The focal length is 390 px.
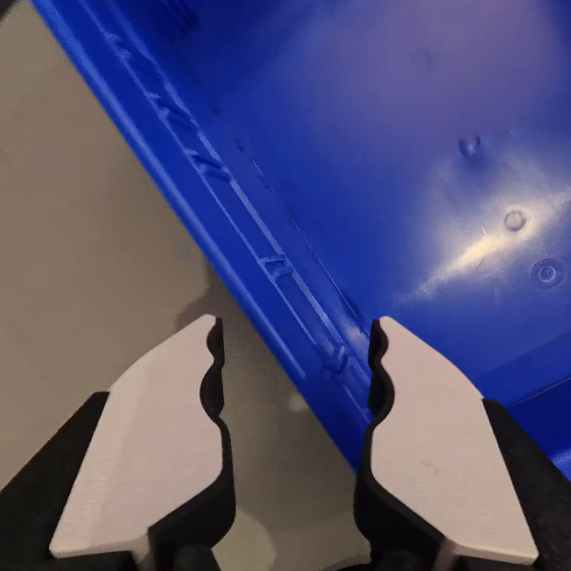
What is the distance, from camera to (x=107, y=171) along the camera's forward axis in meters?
0.25

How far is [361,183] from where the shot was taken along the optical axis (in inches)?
8.41

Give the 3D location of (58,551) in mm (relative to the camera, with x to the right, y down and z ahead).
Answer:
(-34, 41, 56)

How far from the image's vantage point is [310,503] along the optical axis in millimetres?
236

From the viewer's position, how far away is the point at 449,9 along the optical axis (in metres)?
0.20

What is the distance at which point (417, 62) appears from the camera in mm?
204

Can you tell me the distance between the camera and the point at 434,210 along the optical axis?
0.678 feet

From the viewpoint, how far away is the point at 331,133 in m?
0.21

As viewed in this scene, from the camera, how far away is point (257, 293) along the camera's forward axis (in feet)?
0.44

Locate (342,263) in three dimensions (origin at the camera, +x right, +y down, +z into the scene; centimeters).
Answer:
(3.2, -1.0, 21.9)

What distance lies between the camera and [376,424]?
8.2 cm
